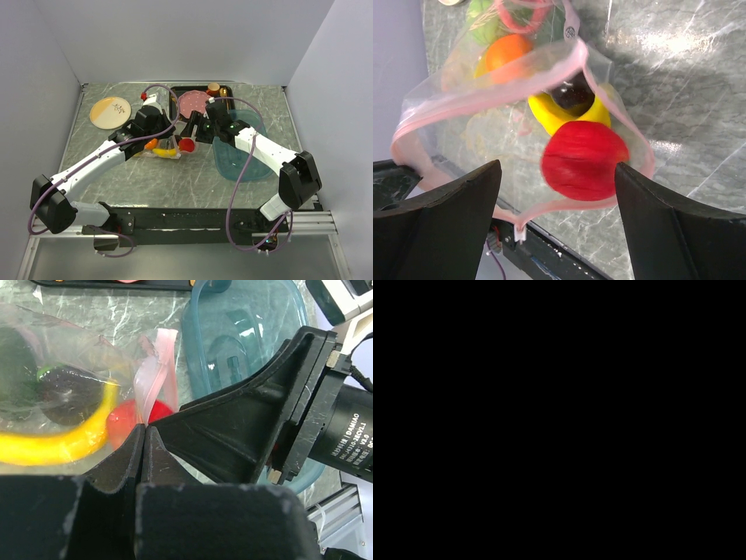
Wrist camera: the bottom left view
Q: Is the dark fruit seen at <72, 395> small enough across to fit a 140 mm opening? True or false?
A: True
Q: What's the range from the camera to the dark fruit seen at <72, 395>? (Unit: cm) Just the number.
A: 28.8
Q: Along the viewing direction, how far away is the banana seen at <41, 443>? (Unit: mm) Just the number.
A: 268
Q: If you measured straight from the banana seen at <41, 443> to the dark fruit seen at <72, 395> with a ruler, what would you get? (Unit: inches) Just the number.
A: 2.3
